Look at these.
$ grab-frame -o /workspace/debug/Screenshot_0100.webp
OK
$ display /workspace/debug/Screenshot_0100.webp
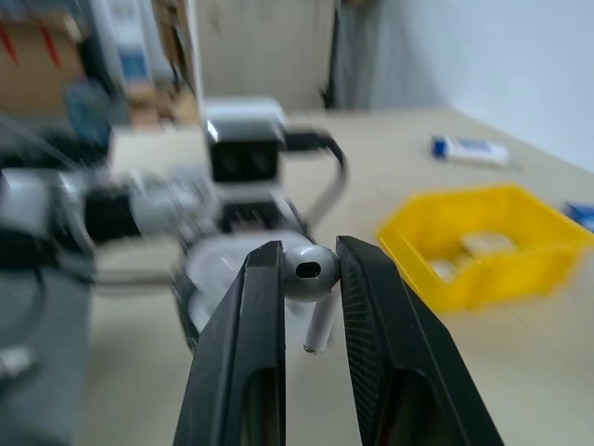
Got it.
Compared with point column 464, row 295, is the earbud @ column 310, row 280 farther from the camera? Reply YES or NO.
NO.
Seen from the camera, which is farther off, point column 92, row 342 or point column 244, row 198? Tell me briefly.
Point column 92, row 342, by depth.
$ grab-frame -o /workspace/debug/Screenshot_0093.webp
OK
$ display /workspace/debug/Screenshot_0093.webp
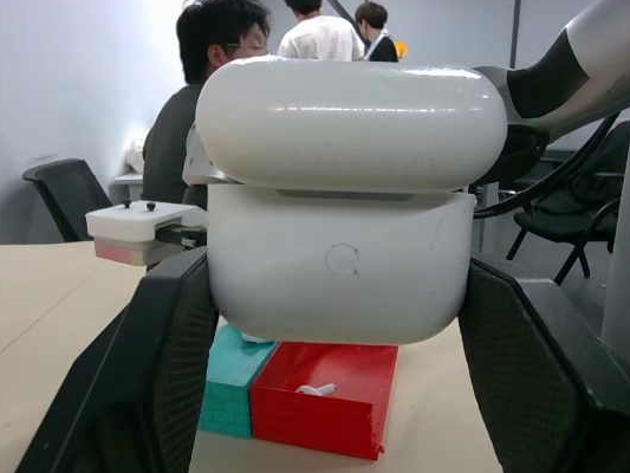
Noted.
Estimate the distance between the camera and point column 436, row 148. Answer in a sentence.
It's about 7.5 centimetres away.
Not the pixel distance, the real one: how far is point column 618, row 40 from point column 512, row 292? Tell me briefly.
About 26.9 centimetres, straight-line.
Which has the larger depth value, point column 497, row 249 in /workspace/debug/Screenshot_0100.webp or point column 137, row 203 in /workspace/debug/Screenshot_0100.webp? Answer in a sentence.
Point column 497, row 249 in /workspace/debug/Screenshot_0100.webp is more distant.
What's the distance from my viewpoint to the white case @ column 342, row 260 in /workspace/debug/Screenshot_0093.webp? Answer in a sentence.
It's about 8.5 centimetres away.
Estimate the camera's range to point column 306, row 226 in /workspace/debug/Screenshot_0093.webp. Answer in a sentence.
It's 8.4 centimetres away.
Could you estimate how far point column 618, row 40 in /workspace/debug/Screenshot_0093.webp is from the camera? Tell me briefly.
Looks like 26.9 centimetres.
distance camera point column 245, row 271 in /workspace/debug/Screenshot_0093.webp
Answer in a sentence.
The depth is 8.6 centimetres.
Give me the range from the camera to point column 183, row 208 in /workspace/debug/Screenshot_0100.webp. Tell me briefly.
Looks like 29.7 centimetres.
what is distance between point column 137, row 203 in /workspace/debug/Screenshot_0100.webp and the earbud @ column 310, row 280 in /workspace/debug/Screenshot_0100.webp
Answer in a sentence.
I get 23.4 centimetres.
